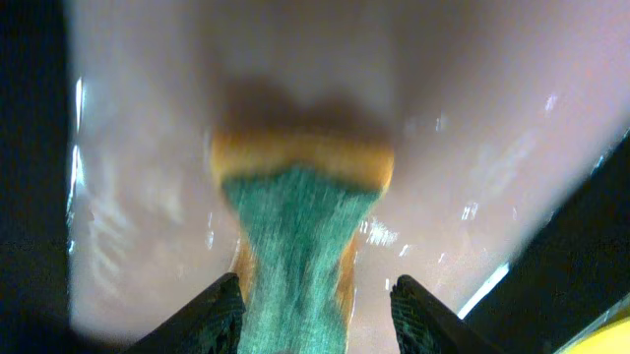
1. Gripper pointing at the green sponge seen at x=294, y=265 with under 0.02 metres of offset from its axis?
Yep.
2. How far would the fingers have to move in a straight line to touch the brown tray seen at x=148, y=147?
That's about 0.068 metres.
3. I need the approach-axis distance from the fingertips to the green sponge seen at x=294, y=265.
Approximately 0.017 metres.
